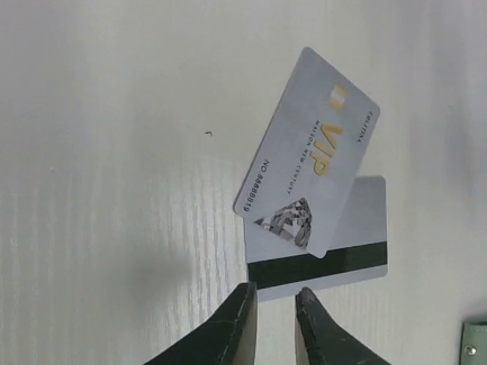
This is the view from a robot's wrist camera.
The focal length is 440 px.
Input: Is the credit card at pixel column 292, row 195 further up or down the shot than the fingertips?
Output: In the shot, the credit card at pixel column 292, row 195 appears further up.
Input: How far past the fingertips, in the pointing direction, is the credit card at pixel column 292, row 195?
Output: I'd say 6.6 cm.
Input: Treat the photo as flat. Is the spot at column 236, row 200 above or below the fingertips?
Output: In the photo, the spot at column 236, row 200 is above the fingertips.
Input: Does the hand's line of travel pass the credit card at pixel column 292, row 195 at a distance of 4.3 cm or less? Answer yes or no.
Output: yes
